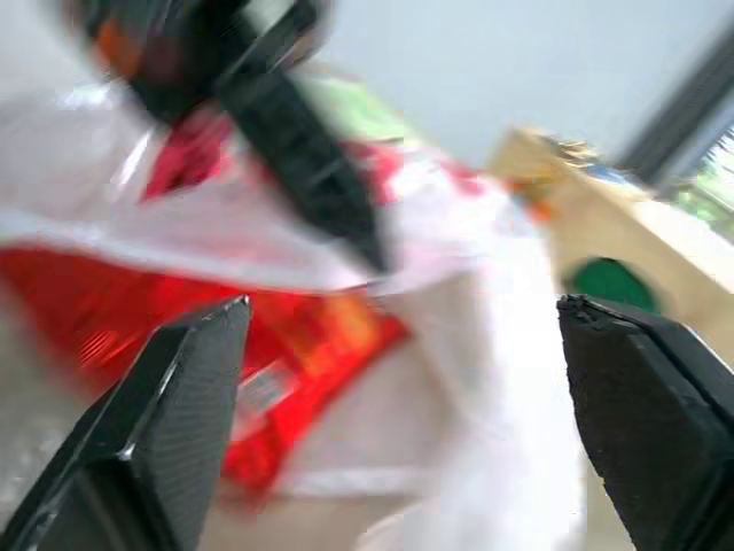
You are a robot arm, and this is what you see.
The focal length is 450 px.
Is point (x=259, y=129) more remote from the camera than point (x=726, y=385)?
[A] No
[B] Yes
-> B
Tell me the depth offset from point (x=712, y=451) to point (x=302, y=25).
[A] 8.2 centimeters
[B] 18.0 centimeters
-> A
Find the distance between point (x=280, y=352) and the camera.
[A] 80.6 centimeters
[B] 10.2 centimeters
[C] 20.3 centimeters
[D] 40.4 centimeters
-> C
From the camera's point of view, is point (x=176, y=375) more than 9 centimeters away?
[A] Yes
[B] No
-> B
